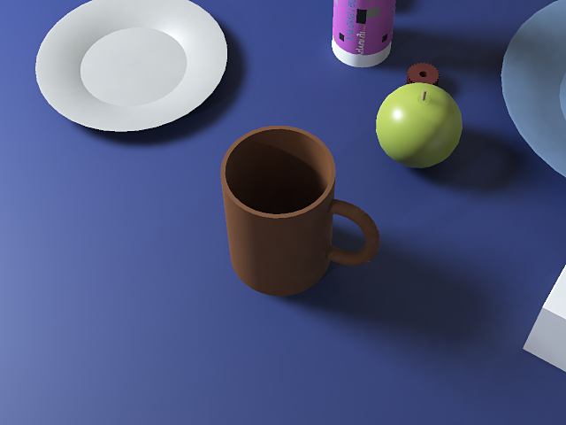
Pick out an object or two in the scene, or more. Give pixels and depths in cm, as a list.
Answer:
- mug (283, 187): 66.5 cm

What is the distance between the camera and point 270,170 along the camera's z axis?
0.65 metres

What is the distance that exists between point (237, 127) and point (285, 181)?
0.10m

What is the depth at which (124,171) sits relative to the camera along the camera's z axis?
718mm

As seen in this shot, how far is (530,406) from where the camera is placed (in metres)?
0.60

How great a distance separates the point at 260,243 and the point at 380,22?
0.798 feet

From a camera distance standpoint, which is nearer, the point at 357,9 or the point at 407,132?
the point at 407,132

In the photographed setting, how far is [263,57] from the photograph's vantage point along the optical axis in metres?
0.78

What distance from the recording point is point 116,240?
682mm

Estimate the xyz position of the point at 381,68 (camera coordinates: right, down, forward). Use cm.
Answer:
(8.5, -12.4, 77.6)

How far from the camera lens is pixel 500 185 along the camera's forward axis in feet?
2.31

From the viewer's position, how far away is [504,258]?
0.67 metres

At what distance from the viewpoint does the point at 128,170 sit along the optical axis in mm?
718

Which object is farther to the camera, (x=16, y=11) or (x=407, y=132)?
(x=16, y=11)

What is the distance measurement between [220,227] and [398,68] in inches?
8.57

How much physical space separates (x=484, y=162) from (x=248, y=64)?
21.8 cm

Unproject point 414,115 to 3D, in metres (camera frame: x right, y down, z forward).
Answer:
(0.098, -0.072, 0.670)
